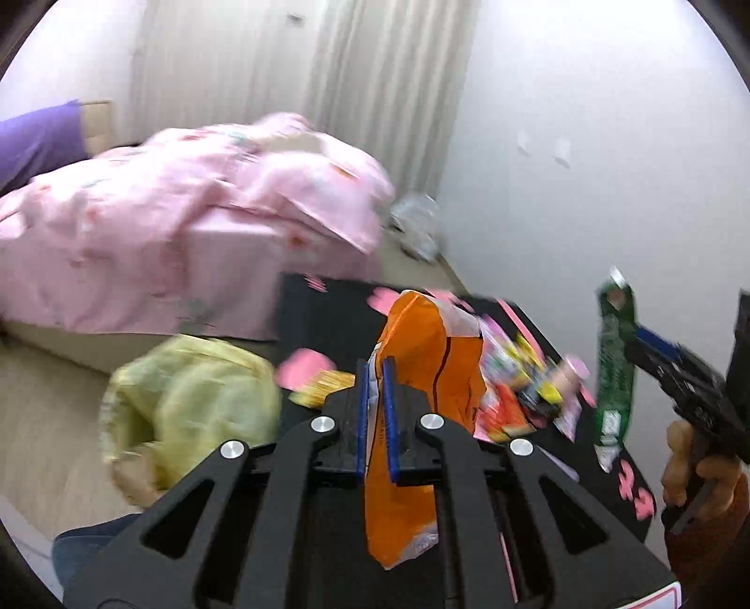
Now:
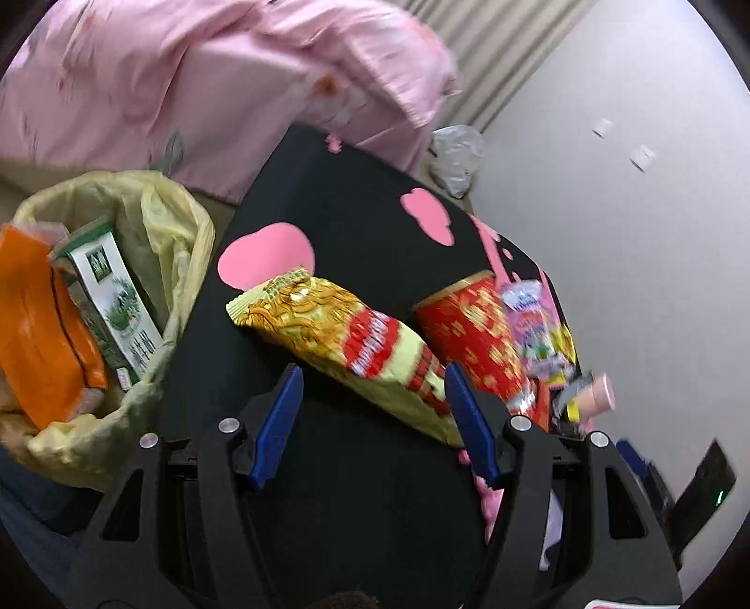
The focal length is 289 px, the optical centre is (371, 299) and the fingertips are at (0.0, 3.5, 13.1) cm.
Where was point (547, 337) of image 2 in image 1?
[502, 353]
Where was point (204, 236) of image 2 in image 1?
[265, 371]
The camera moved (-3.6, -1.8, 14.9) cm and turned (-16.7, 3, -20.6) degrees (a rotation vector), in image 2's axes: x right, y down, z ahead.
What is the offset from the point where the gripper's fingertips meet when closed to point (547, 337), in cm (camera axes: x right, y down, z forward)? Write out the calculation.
Match in image 1: (502, 353)
Lens distortion: too large to triangulate
Depth ≈ 26.3 cm
Right of the camera ≈ 18.7 cm
Down from the camera ≈ 4.0 cm
Offset = (right, down, depth) - fingertips = (18.7, 4.0, 26.3) - (0.0, 3.5, 13.1) = (18.7, 0.5, 13.2) cm
Is that point where the fingertips would close? no
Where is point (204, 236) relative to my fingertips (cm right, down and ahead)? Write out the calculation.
Match in image 1: (265, 371)
Lens distortion: too large to triangulate
Depth ≈ 15.6 cm
Right of the camera ≈ -10.5 cm
Down from the camera ≈ -4.0 cm
Offset = (right, down, depth) - fingertips = (-10.5, -4.0, 15.6) - (0.0, 3.5, 13.1) = (-10.5, -7.5, 2.5) cm
Is that point where the fingertips would close? no
